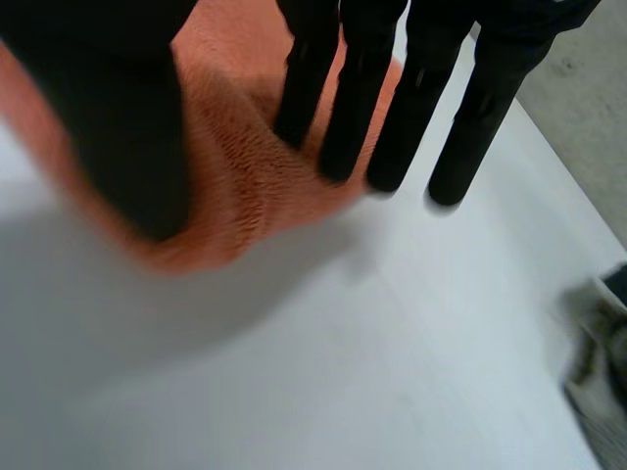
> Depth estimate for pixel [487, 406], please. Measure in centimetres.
20.2 cm
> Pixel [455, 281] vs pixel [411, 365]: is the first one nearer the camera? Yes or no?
no
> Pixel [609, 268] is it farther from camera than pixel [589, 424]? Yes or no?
yes
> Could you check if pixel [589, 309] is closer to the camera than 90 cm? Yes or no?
yes
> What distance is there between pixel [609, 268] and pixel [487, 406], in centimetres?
38.2 cm
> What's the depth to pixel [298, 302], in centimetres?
16.2 cm
